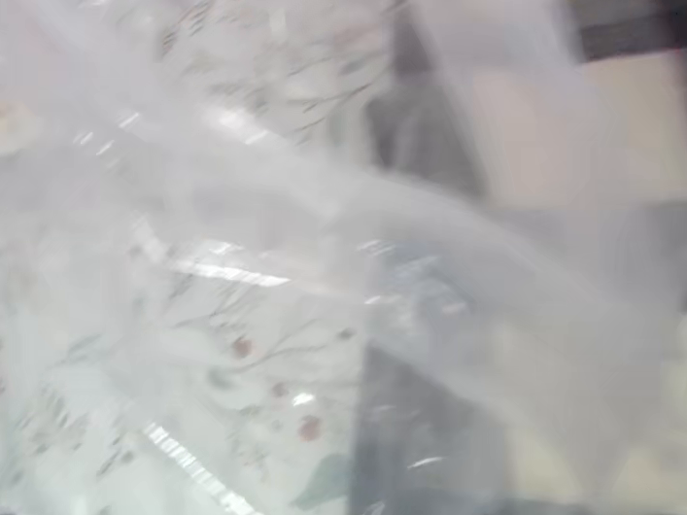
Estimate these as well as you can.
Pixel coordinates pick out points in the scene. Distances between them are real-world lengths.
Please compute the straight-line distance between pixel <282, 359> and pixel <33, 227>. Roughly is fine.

approximately 22 centimetres

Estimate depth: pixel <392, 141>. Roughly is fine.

approximately 39 centimetres

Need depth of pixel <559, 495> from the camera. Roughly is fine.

approximately 29 centimetres

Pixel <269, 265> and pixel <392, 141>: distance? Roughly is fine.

approximately 10 centimetres

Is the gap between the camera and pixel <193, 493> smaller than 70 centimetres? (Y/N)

Y

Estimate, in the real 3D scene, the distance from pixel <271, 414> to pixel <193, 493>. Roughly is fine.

approximately 6 centimetres

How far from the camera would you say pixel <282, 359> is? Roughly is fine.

approximately 36 centimetres

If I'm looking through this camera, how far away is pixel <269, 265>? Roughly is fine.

approximately 39 centimetres

